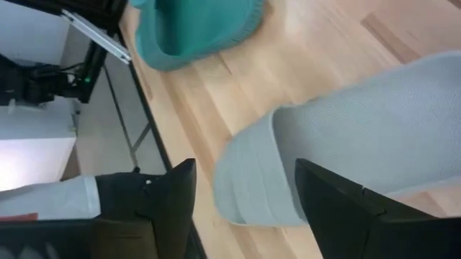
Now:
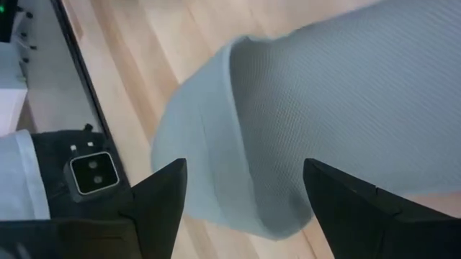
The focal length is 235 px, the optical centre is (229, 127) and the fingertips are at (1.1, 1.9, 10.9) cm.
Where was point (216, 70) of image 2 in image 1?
[264, 127]
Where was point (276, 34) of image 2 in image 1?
[298, 101]
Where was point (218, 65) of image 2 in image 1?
[265, 123]
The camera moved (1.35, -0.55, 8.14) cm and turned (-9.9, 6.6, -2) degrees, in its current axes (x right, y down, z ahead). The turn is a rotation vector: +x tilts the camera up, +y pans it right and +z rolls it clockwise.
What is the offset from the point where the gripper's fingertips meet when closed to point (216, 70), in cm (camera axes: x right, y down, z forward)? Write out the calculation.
Match in image 1: (264, 127)
Lens distortion: small
Without the rotation = (264, 127) rotated by (9.9, -6.6, 2) degrees = (238, 87)
Disparity in x = 238 - 216 = 22 px
Pixels from centre = 238 - 229 = 9 px
Depth = (focal length × move right - pixels from centre × move ahead) / disparity = (235 × 1.35 - 9 × 8.14) / 22 = (317.25 - 73.26) / 22 = 243.99 / 22 = 11.1 cm
Right of the camera = (x - centre x) × depth / focal length = (216 - 229) × 11.1 / 235 = -0.6 cm
Down from the camera = (y - centre y) × depth / focal length = (70 - 127) × 11.1 / 235 = -2.7 cm
From the fingertips = (right, down, depth) - fingertips = (-0.6, -2.7, 11.1) - (1.1, 1.9, 10.9) = (-1.7, -4.6, 0.2) cm
Between the fingers? no
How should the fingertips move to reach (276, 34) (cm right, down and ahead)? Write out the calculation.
Match in image 1: (298, 101)
Lens distortion: small
Without the rotation = (298, 101) rotated by (9.9, -6.6, 2) degrees = (273, 62)
Disparity in y = 62 - 34 = 28 px
Pixels from centre = 62 - 127 = -65 px
Depth = (focal length × move down - pixels from centre × move ahead) / disparity = (235 × (-0.55) - (-65) × 8.14) / 28 = (-129.25 - (-529.1)) / 28 = 399.85 / 28 = 14.3 cm
Right of the camera = (x - centre x) × depth / focal length = (276 - 229) × 14.3 / 235 = 2.9 cm
Down from the camera = (y - centre y) × depth / focal length = (34 - 127) × 14.3 / 235 = -5.7 cm
From the fingertips = (right, down, depth) - fingertips = (2.9, -5.7, 14.3) - (1.1, 1.9, 10.9) = (1.8, -7.6, 3.4) cm
Between the fingers? no
